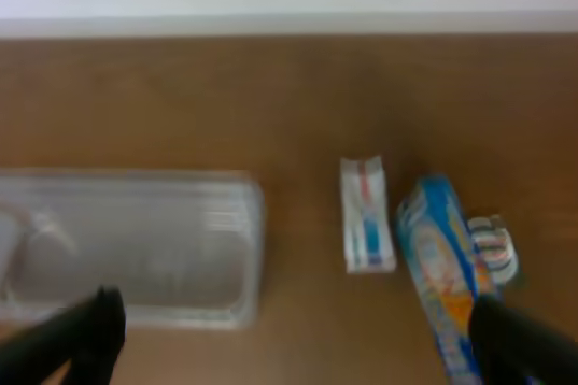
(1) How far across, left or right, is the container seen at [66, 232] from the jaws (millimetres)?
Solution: 278 mm left
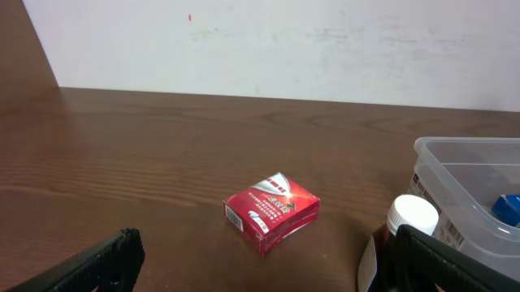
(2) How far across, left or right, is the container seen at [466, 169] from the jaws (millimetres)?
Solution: 237 mm right
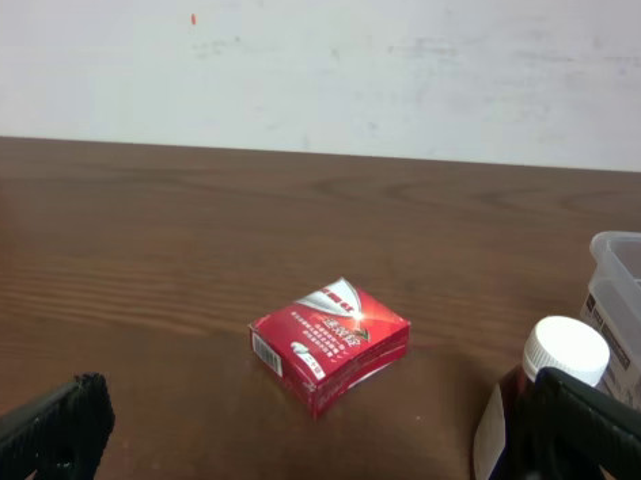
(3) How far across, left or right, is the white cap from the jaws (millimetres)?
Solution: 108 mm right
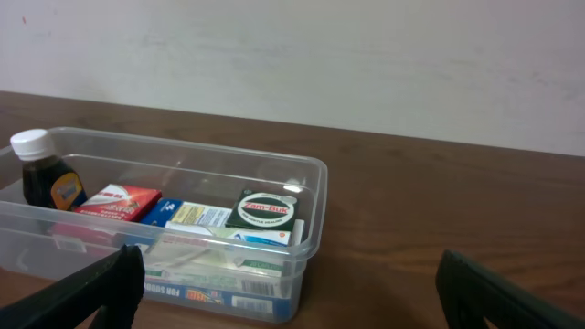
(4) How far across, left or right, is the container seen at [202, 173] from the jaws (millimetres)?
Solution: 102 mm left
